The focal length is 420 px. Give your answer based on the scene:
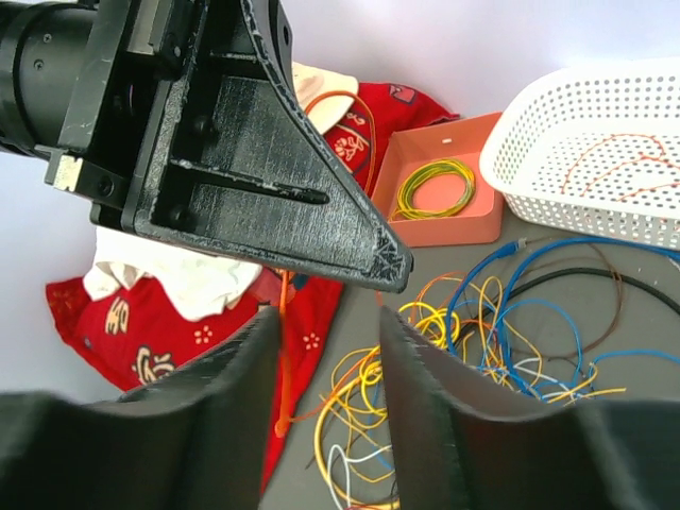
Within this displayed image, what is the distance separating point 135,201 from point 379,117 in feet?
1.96

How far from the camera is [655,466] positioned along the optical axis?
1.20 inches

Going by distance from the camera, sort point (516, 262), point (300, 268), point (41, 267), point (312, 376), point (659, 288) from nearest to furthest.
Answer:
point (300, 268) → point (659, 288) → point (516, 262) → point (312, 376) → point (41, 267)

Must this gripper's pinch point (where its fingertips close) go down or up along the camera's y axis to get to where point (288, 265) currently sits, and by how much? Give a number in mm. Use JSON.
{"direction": "up", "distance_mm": 18}

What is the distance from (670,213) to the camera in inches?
15.15

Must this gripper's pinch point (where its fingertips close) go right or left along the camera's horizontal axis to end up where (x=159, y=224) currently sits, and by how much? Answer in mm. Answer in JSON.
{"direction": "left", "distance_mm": 51}

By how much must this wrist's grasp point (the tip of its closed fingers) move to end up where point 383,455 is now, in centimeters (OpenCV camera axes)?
(5.1, 19.5, 30.4)

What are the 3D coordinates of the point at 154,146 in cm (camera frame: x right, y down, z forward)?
(-5.6, -3.4, 12.4)

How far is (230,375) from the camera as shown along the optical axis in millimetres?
85

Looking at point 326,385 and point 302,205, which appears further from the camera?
point 326,385

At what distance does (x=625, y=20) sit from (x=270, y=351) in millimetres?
613

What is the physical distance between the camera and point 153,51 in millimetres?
118

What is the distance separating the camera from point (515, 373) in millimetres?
422

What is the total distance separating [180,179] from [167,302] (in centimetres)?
46.0

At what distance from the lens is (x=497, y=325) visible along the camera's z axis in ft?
1.55

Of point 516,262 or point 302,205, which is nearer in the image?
point 302,205

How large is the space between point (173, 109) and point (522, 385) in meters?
0.40

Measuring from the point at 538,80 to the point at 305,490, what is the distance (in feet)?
2.02

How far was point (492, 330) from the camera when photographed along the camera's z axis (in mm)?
475

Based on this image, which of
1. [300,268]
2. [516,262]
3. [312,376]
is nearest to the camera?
[300,268]

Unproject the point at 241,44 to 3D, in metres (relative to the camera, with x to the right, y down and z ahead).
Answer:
(-0.032, -0.070, 0.134)

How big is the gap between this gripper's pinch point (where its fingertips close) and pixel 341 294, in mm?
475

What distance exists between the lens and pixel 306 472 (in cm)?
48.1

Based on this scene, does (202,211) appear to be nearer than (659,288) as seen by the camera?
Yes

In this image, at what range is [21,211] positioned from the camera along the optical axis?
2.018ft

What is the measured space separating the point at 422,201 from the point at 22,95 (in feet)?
1.90

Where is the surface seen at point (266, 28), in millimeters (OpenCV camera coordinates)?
(-25, -77, 138)
